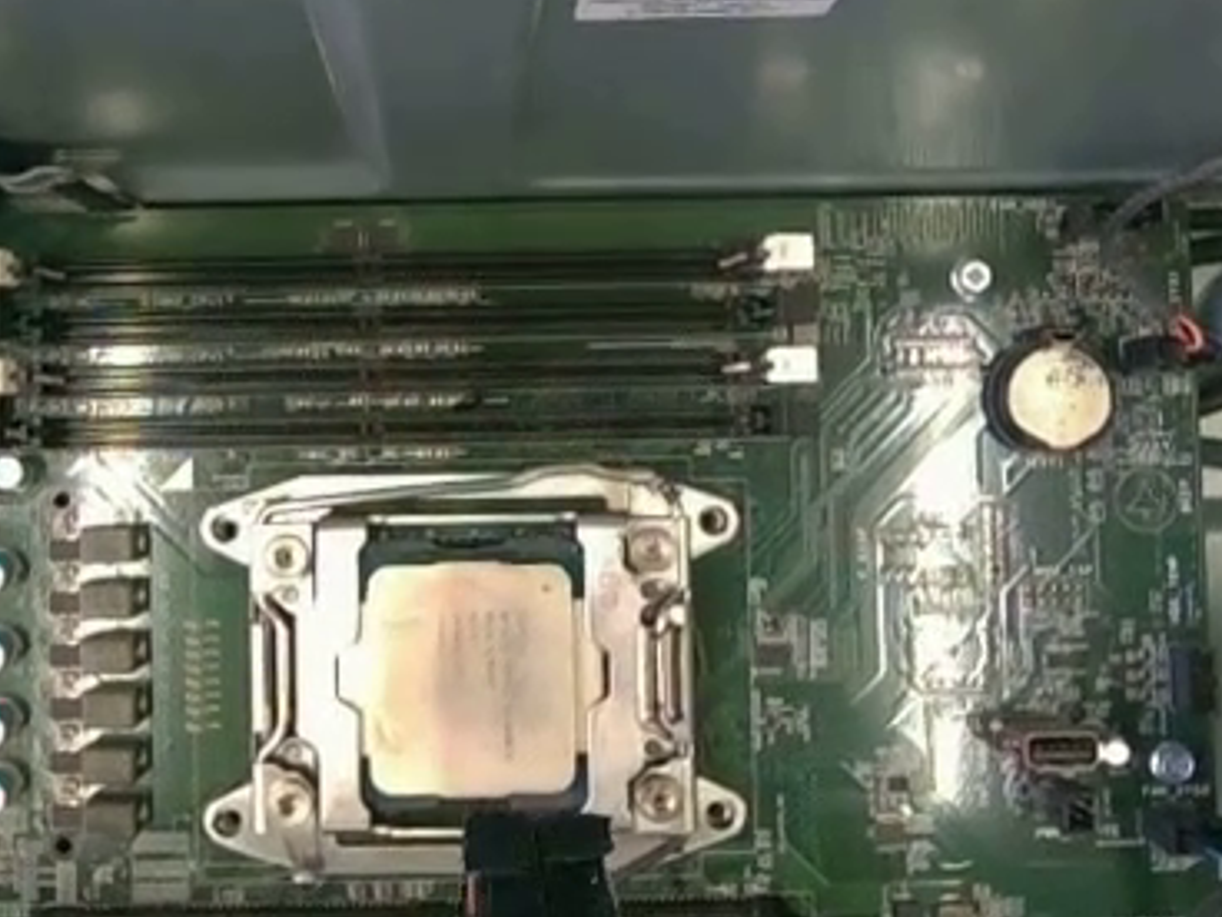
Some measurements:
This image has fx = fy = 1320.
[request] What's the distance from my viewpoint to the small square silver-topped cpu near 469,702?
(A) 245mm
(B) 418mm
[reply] (A) 245mm
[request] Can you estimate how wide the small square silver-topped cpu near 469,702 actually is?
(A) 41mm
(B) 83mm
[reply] (A) 41mm
